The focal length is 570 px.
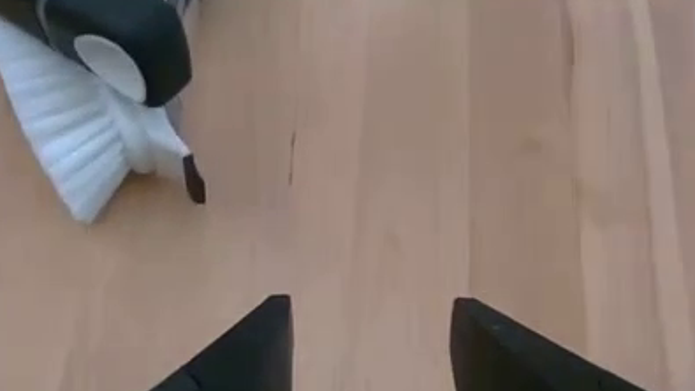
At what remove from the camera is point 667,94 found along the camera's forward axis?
0.980ft

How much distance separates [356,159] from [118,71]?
0.11m

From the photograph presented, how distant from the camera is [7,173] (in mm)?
214

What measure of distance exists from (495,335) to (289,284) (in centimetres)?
13.8

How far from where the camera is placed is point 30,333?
7.43 inches

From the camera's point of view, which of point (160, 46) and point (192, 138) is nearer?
point (160, 46)

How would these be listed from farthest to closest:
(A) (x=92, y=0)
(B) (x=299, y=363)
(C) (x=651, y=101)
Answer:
1. (C) (x=651, y=101)
2. (B) (x=299, y=363)
3. (A) (x=92, y=0)

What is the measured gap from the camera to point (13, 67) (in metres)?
0.19

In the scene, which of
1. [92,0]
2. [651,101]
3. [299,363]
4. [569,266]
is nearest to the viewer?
[92,0]

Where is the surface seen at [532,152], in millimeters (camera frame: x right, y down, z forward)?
(84, -19, 267)

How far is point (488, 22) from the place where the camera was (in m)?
0.30

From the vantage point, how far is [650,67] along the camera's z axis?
0.30 m

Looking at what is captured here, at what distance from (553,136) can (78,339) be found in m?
0.22

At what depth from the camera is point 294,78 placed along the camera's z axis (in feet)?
0.86

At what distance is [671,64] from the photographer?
12.08 inches

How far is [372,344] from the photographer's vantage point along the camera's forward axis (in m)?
0.21

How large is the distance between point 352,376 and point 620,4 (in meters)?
0.25

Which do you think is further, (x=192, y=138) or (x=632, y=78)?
(x=632, y=78)

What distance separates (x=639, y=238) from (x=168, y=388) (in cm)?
24.4

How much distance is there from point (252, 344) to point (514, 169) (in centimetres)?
20.3

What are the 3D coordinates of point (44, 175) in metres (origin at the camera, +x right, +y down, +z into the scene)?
(-0.118, -0.008, 0.216)

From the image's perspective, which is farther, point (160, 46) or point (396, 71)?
point (396, 71)

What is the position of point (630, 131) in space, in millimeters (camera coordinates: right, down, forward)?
(136, -30, 284)
